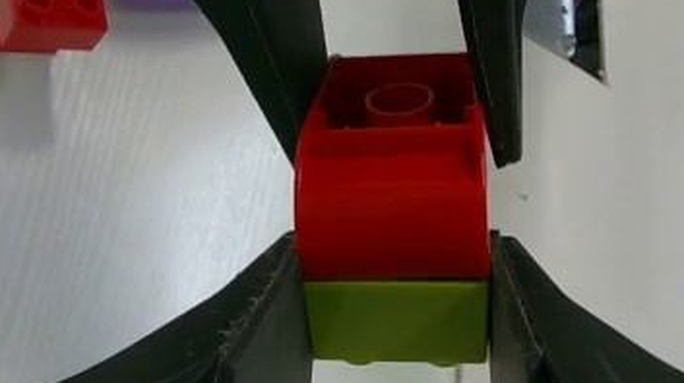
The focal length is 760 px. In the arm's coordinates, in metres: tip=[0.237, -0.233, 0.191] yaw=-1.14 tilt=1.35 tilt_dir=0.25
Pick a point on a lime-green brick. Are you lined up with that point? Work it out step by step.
Lime-green brick: at (365, 324)
Where the gripper would land if lowered vertically: (111, 375)
Gap right in the image: about -0.013 m, after correcting for the viewing angle (in raw pixels, the point is right of the landing spot)
Gap up in the image: about -0.016 m, after correcting for the viewing angle (in raw pixels, the point is above the landing spot)
Image right, in the arm's axes = (cos(yaw), sin(yaw)) = (cos(-1.14), sin(-1.14)) = (0.418, -0.909)
Image up, in the arm's axes = (-sin(yaw), cos(yaw)) = (0.909, 0.418)
Move = gap right * image right + gap up * image up = -0.013 * (0.418, -0.909) + (-0.016) * (0.909, 0.418) = (-0.020, 0.005) m
Goal = tip + move = (0.237, -0.233) + (-0.020, 0.005) = (0.217, -0.228) m
Length of the move = sqrt((-0.020)^2 + 0.005^2) = 0.021 m
Lined up (within 0.02 m)? 0.021 >= 0.02, so no
